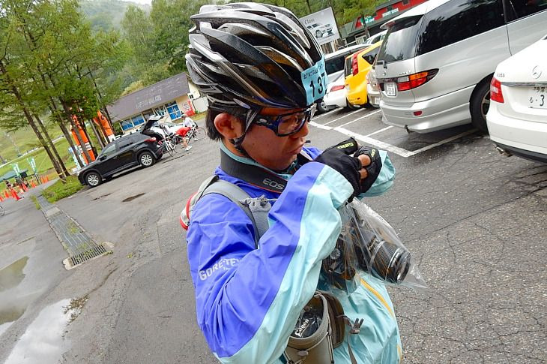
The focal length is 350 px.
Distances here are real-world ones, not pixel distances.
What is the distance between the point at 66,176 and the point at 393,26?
20224 millimetres

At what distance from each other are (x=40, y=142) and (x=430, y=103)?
1975 cm

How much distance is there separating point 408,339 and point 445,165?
304cm

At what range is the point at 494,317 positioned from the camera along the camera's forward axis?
2.34 m

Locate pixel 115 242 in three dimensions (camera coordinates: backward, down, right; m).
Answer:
(-7.11, 1.22, -3.21)

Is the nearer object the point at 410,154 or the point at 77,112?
the point at 410,154

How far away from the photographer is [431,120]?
16.9 feet

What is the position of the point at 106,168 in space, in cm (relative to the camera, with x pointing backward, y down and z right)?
(-1642, -63, -788)

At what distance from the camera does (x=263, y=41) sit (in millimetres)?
1113

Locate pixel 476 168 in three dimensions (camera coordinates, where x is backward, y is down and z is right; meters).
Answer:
(-4.34, -0.17, 2.53)

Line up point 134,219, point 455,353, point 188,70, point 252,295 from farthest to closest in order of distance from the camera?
1. point 134,219
2. point 455,353
3. point 188,70
4. point 252,295

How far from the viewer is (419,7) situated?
5207 mm

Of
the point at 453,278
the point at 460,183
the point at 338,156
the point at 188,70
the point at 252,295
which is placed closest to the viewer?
the point at 252,295

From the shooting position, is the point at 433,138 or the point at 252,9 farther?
the point at 433,138

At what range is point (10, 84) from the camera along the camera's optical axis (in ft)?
54.3

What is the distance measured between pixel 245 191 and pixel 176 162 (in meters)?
13.4

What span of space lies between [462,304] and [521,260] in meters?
0.62

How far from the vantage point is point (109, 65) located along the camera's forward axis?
22.2 m

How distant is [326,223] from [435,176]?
4.23 metres

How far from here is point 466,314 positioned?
2457 millimetres

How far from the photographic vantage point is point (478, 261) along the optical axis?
9.39ft

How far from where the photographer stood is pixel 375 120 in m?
8.55
